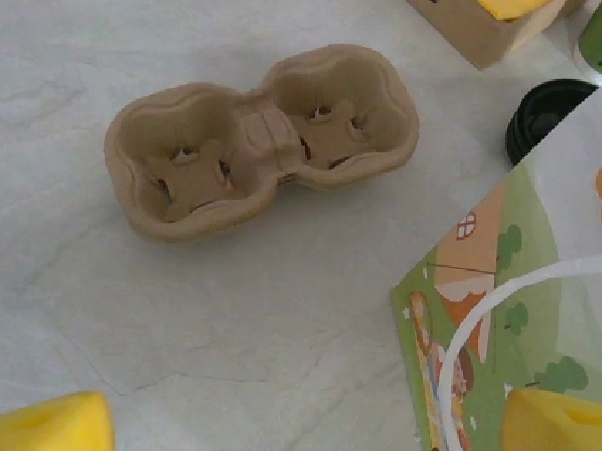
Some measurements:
what is distance of the point at x=585, y=217 to the camera -> I'd estimate 18.5 centimetres.
Estimate depth: the point at x=474, y=9. -> It's about 45.3 centimetres away.
How far into the scene is the point at x=85, y=376, counting from the camera? -> Depth: 35.5 centimetres.
